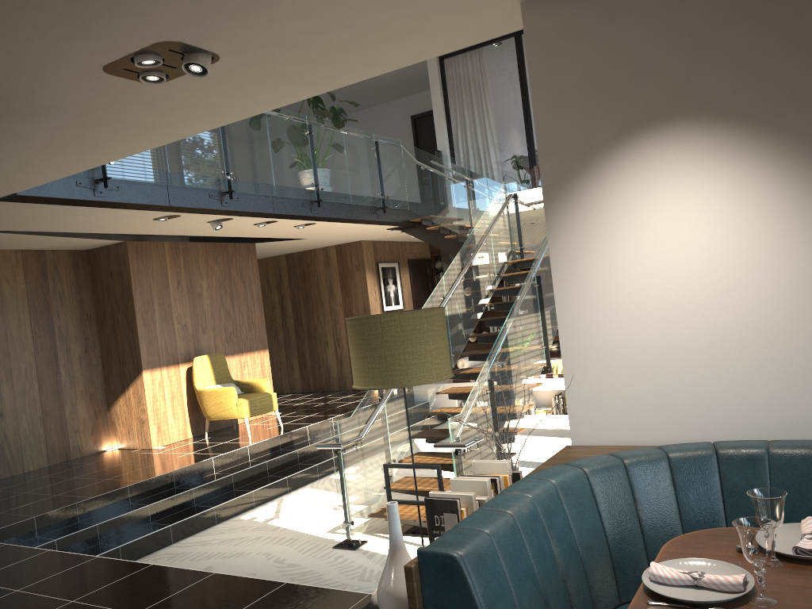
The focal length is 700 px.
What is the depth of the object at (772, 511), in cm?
190.0
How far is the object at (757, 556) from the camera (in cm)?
169.0
